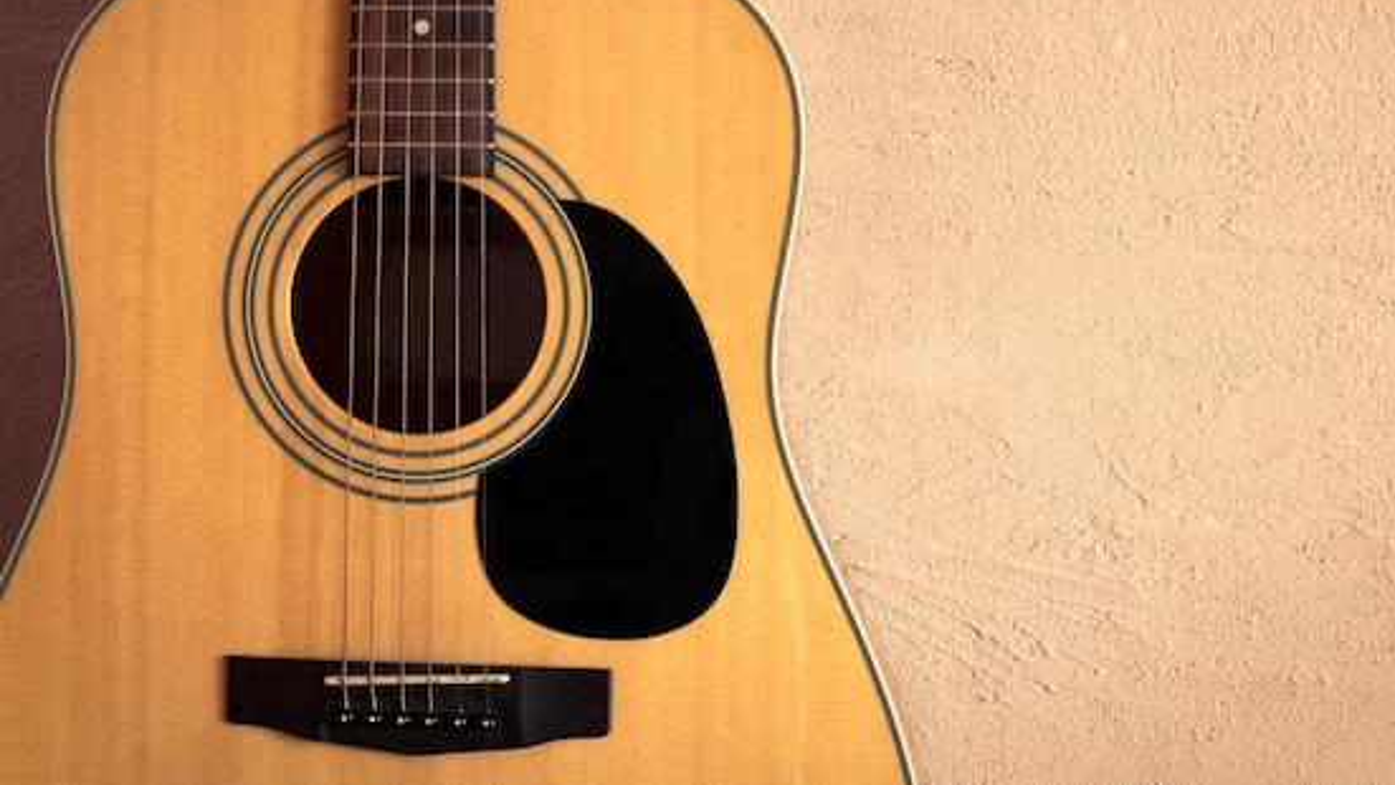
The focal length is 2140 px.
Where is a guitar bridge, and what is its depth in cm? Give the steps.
Pixel: (413, 702)
Endpoints: (226, 697), (606, 712)
Span in the image = √((606 − 226)² + (712 − 697)²) = 380 px
Real span ≈ 14.6 cm
Depth = focal length × real span / span in the image = 2140 × 14.6 / 380 = 82.2 cm
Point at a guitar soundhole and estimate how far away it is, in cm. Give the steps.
Pixel: (419, 305)
Endpoints: (320, 224), (517, 386)
Span in the image = √((517 − 320)² + (386 − 224)²) = 255 px
Real span ≈ 10.1 cm
Depth = focal length × real span / span in the image = 2140 × 10.1 / 255 = 84.8 cm
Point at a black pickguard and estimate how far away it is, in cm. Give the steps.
Pixel: (621, 462)
Endpoints: (596, 634), (651, 249)
Span in the image = √((651 − 596)² + (634 − 249)²) = 389 px
Real span ≈ 15.2 cm
Depth = focal length × real span / span in the image = 2140 × 15.2 / 389 = 83.6 cm
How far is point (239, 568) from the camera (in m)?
0.835
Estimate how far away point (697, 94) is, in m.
0.850
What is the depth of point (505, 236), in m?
0.846
